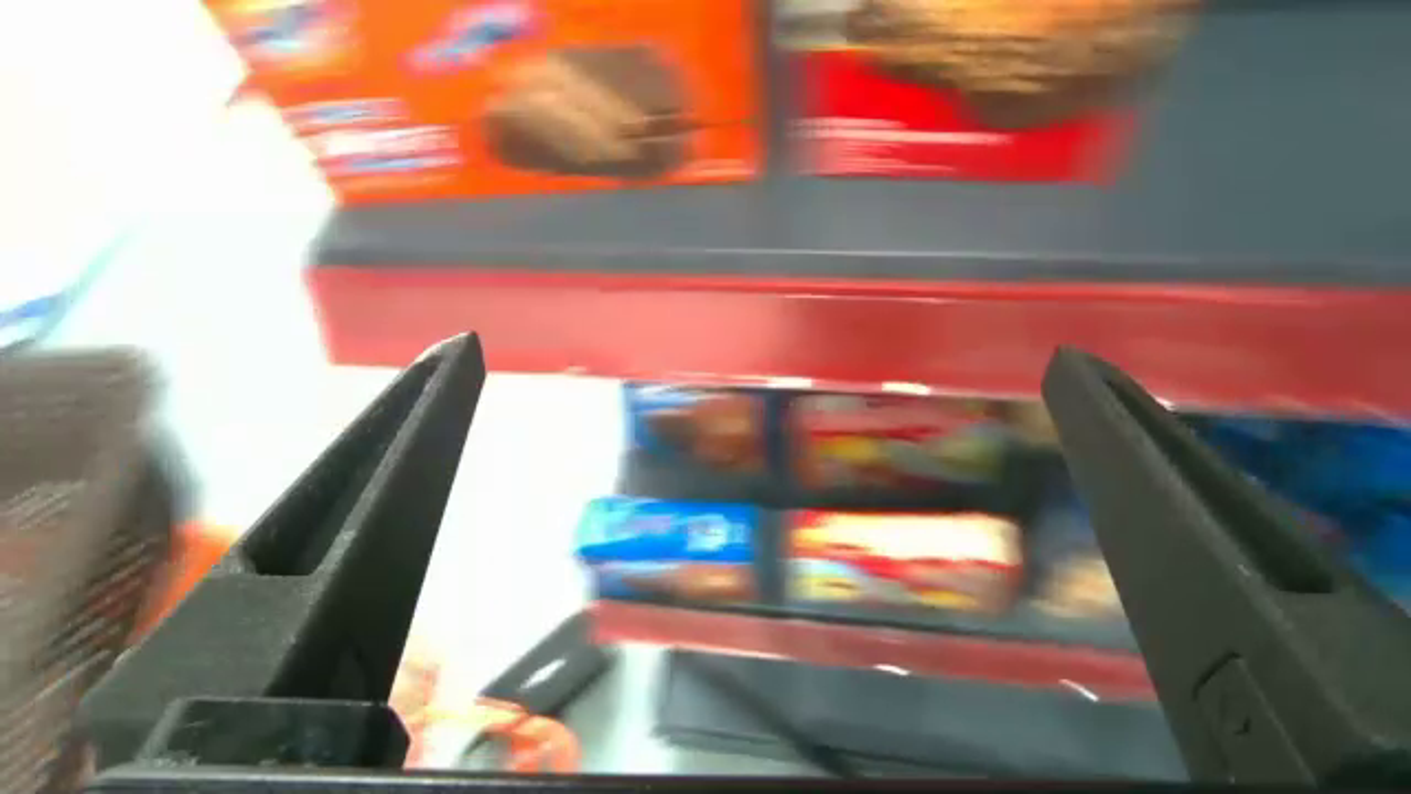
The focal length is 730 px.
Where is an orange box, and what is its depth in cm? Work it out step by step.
Position in the image: (448, 98)
Endpoints: (274, 101), (759, 101)
Apparent span = 759 − 274 = 485 px
Physical span ≈ 17.0 cm
Depth = focal length × physical span ÷ apparent span = 730 × 17.0 ÷ 485 = 25.6 cm
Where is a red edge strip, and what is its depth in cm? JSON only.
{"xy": [1094, 673], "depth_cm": 58.5}
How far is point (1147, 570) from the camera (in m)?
0.09
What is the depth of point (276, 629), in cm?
7.0
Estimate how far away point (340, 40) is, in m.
0.23
